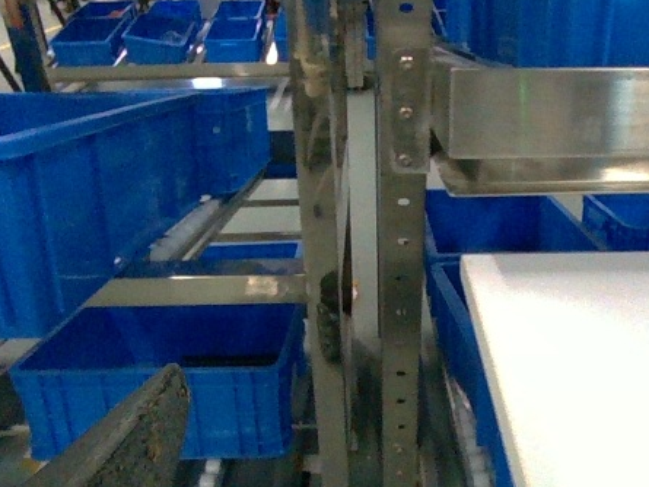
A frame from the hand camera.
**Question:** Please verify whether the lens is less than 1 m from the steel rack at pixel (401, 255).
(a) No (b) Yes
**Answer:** b

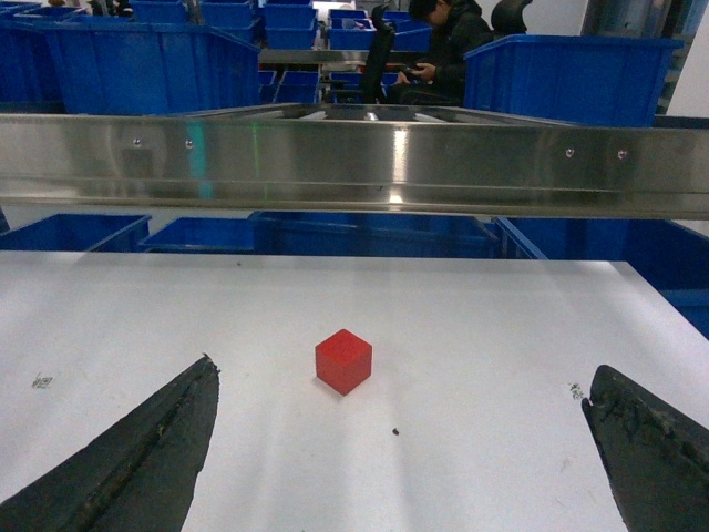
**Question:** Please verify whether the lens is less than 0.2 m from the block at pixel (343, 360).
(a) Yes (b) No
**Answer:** b

